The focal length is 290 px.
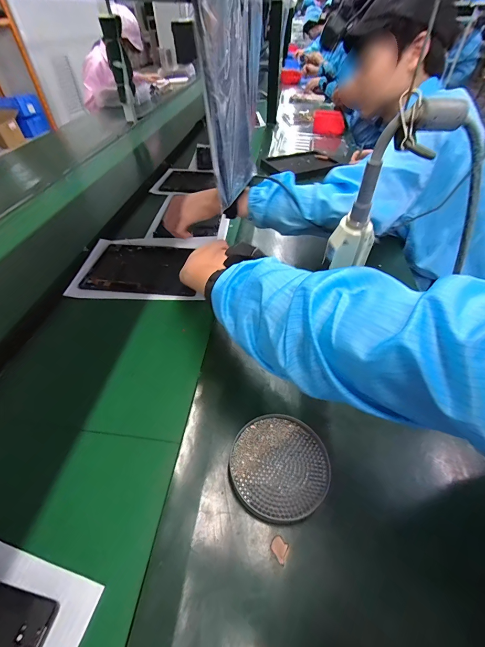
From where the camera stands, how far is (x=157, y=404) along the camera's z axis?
0.42 metres

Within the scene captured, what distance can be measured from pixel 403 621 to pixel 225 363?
0.36 m

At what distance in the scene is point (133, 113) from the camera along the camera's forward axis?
1445 millimetres

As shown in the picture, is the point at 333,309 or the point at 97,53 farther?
the point at 97,53

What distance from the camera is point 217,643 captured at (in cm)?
25.5

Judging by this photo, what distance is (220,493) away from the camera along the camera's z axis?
1.074 ft

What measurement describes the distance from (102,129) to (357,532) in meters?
2.53

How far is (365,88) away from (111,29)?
1.18 meters

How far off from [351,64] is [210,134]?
608 millimetres

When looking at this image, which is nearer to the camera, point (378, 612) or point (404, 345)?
point (404, 345)

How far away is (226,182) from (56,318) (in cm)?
37.8

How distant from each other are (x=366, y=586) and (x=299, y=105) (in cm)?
218.9

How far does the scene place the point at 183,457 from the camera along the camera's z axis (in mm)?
351

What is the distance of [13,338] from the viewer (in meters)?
0.48

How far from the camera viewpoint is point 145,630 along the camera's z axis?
25.7 centimetres

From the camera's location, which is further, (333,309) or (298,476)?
(298,476)

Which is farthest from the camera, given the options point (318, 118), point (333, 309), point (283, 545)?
point (318, 118)

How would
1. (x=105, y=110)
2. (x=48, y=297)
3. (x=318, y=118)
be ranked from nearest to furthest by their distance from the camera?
(x=48, y=297) < (x=318, y=118) < (x=105, y=110)

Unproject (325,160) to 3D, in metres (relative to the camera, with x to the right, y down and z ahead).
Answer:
(0.300, -0.589, 1.053)

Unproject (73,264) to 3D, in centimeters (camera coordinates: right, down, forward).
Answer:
(-35.8, -12.5, 61.7)

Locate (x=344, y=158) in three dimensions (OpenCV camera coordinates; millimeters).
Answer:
(387, -624, 1106)

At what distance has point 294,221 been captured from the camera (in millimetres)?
557

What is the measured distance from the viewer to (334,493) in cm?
40.6
